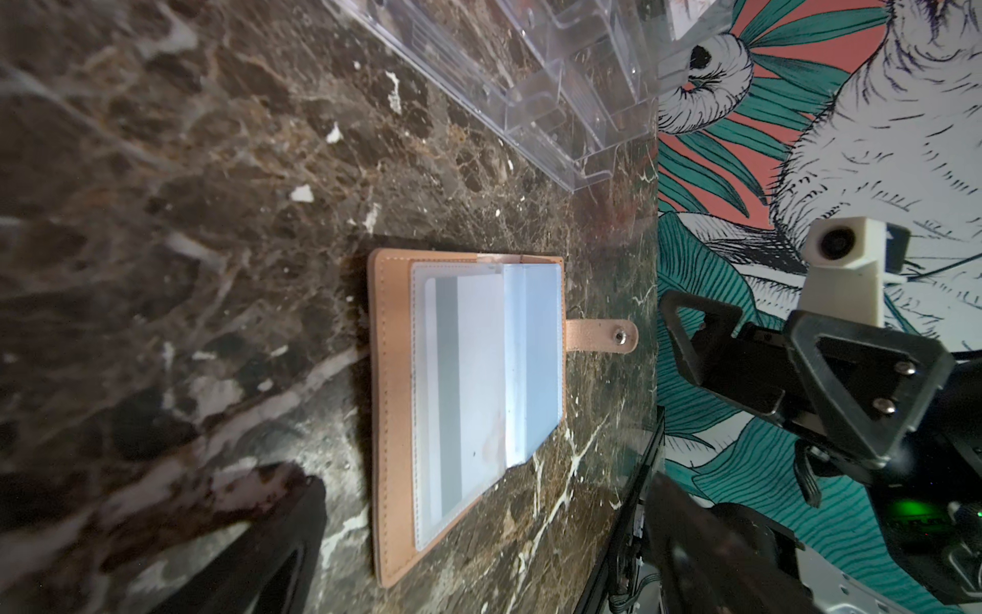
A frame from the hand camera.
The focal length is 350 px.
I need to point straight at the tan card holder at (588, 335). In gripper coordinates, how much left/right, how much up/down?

right: 7.9 cm, down: 4.6 cm

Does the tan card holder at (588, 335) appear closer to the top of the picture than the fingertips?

yes

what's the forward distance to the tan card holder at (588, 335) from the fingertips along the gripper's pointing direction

14.6 cm

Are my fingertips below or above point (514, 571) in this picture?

above

